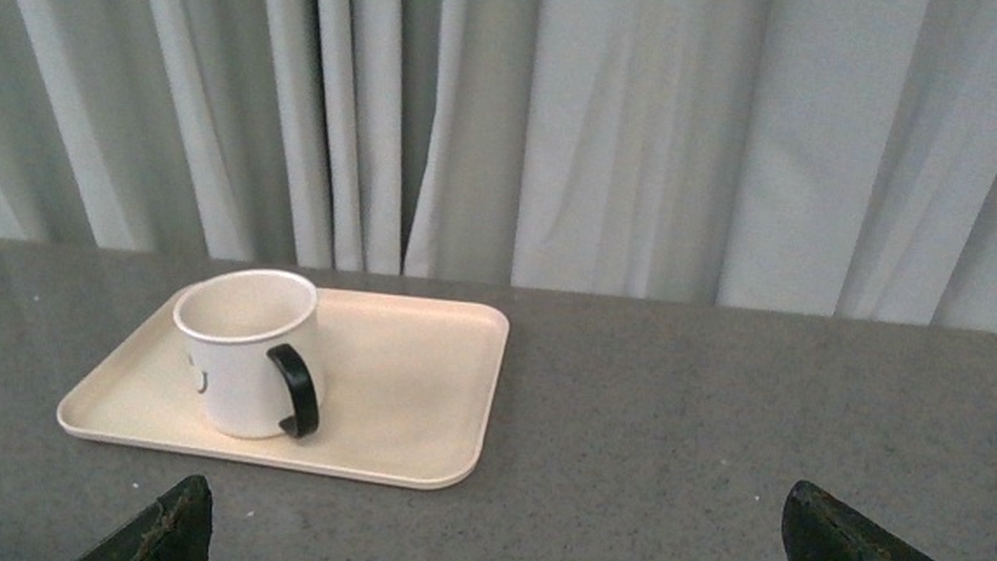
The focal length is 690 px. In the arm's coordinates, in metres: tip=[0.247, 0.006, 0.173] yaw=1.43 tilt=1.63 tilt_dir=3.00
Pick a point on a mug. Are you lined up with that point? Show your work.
Mug: pixel (245, 320)
Spot straight below the gripper: below the picture
Offset right in the picture ≈ -0.155 m
Offset up in the picture ≈ 0.377 m
Picture right, in the arm's axes = (cos(yaw), sin(yaw)) = (cos(1.43), sin(1.43)) = (0.140, 0.990)
Picture up, in the arm's axes = (-sin(yaw), cos(yaw)) = (-0.990, 0.140)
Move = offset right × picture right + offset up × picture up = -0.155 × (0.140, 0.990) + 0.377 × (-0.990, 0.140) = (-0.395, -0.101) m
New position = tip + move = (0.247, 0.006) + (-0.395, -0.101) = (-0.148, -0.095) m
Length of the move = √((-0.395)² + (-0.101)²) = 0.408 m
Lined up (within 0.02 m)? 0.408 ≥ 0.02, so no
